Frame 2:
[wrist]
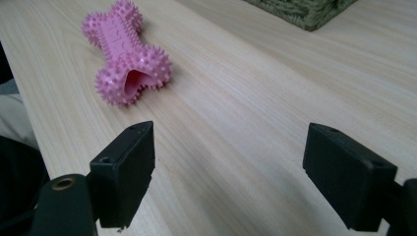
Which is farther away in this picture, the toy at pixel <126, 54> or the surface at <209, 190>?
toy at pixel <126, 54>
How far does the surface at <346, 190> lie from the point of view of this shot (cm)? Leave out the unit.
7.0
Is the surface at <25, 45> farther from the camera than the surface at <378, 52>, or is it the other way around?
surface at <25, 45>
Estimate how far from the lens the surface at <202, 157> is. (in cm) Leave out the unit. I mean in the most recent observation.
13.6
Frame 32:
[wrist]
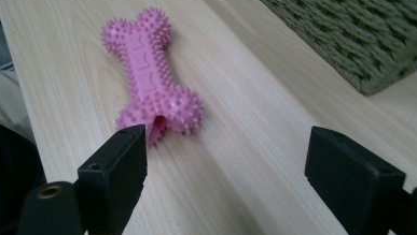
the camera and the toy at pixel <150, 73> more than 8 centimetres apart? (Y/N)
Y
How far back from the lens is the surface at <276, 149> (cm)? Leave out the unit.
15.9
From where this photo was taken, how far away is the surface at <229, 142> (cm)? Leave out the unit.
16.4
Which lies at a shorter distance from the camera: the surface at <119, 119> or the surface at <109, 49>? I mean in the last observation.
surface at <119, 119>
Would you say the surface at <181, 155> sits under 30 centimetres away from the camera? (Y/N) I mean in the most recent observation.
Y
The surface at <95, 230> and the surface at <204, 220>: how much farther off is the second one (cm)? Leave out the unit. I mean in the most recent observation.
7.7
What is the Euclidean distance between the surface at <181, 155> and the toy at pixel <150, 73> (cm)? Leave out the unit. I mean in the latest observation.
6.2
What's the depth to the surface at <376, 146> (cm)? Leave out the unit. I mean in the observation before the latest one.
11.9
